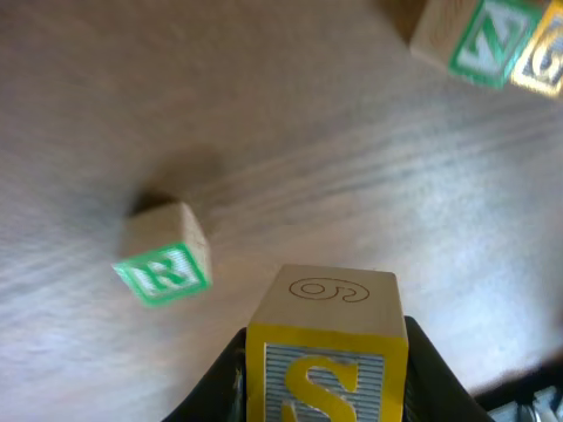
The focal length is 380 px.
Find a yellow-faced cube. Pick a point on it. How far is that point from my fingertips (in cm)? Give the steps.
Where the fingertips would meet: pixel (312, 346), depth ≈ 9.5 cm
Yellow-faced cube: pixel (325, 332), depth ≈ 7.2 cm
Ahead = object depth - fingertip depth = 7.2 - 9.5 = -2.3 cm
Right of the fingertips ≈ 0.3 cm
Down from the fingertips ≈ -1.1 cm
Distance = √(ahead² + right² + down²) = √((-2.3)² + 0.3² + (-1.1)²) = 2.6 cm
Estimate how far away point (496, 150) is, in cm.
21.2
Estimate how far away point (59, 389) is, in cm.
23.0
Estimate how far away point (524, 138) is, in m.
0.212
